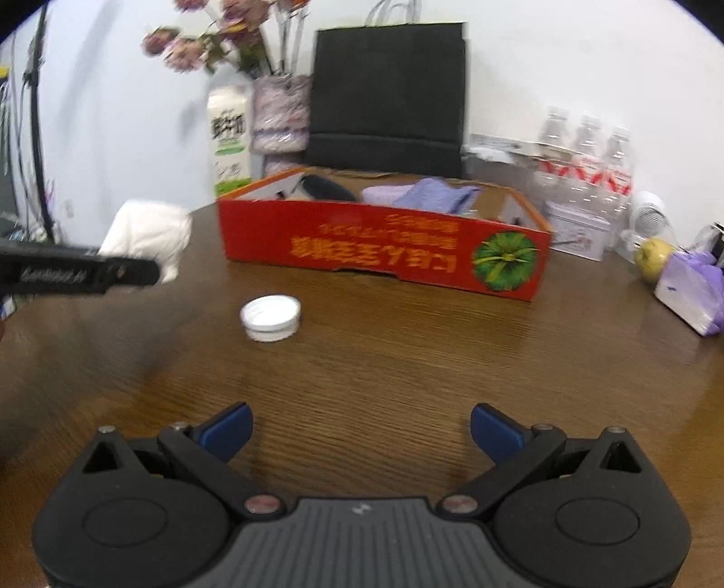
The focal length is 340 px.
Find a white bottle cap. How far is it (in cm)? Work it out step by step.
Location: (270, 319)
Opposite edges: (244, 325), (300, 311)
Size in pixels = √((300 - 244)² + (325 - 311)²) = 58 px
Real size ≈ 4.0 cm
Distance from the camera = focal length · real size / size in pixels = 340 · 4.0 / 58 = 23.4 cm
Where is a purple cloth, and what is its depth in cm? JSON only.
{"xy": [431, 195], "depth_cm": 33.9}
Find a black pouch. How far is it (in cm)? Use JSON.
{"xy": [388, 88], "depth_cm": 41.0}
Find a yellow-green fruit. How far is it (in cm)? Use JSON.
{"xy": [645, 258], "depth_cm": 34.5}
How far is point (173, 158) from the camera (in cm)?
72.2
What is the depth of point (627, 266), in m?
0.41
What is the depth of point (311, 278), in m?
0.31
